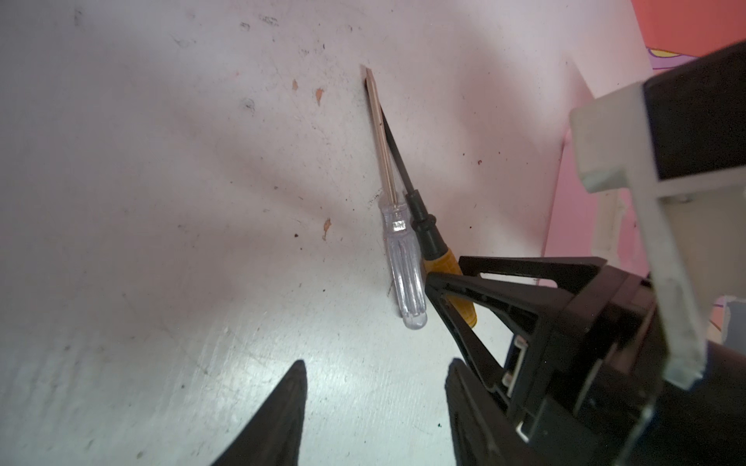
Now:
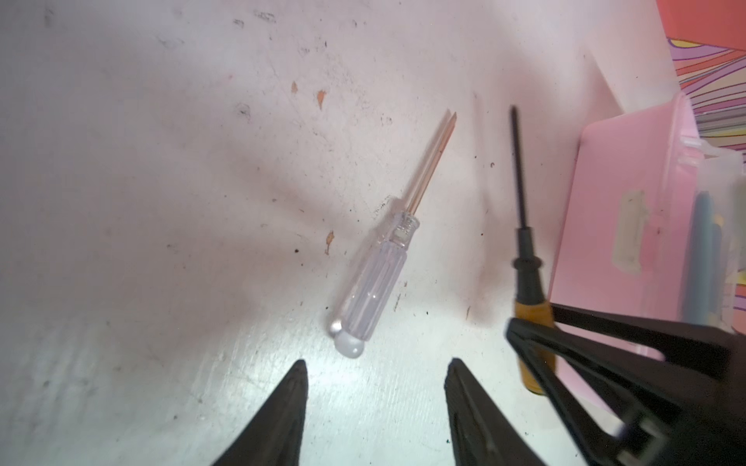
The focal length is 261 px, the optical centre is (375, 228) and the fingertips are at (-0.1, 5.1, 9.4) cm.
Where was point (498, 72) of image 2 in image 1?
[484, 76]
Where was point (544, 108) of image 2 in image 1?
[528, 111]
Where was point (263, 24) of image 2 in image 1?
[267, 27]
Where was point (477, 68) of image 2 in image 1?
[464, 71]
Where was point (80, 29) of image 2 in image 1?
[104, 28]
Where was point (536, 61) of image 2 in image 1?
[520, 67]
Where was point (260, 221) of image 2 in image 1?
[262, 206]
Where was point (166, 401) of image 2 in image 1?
[175, 371]
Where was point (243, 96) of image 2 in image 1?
[248, 91]
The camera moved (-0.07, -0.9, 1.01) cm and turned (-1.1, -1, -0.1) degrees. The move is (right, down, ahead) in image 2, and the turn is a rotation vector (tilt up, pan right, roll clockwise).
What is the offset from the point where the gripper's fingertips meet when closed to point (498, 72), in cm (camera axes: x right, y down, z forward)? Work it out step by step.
Match in image 1: (484, 76)
Lens distortion: small
With the camera's turn undone = (484, 76) rotated by (1.1, 1, 0.1) degrees = (491, 68)
Disparity in x = 491 - 498 = -7 px, too small to triangulate
Depth by eye ≈ 19.6 cm
Right of the camera ≈ 9.2 cm
Down from the camera ≈ -11.0 cm
Offset = (right, down, depth) - fingertips = (9.2, -11.0, 19.6) - (-0.1, 5.1, 9.4) = (9.3, -16.1, 10.2) cm
Between the fingers? no
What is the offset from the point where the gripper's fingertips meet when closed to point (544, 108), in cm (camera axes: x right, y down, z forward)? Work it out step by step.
Match in image 1: (528, 111)
Lens distortion: small
With the camera's turn undone = (528, 111) rotated by (1.1, 1, 0.1) degrees = (536, 104)
Disparity in x = 536 - 544 = -8 px, too small to triangulate
Depth by eye ≈ 23.6 cm
Right of the camera ≈ 15.3 cm
Down from the camera ≈ -10.2 cm
Offset = (right, down, depth) - fingertips = (15.3, -10.2, 23.6) - (-0.1, 5.1, 9.4) = (15.4, -15.3, 14.2) cm
Between the fingers? no
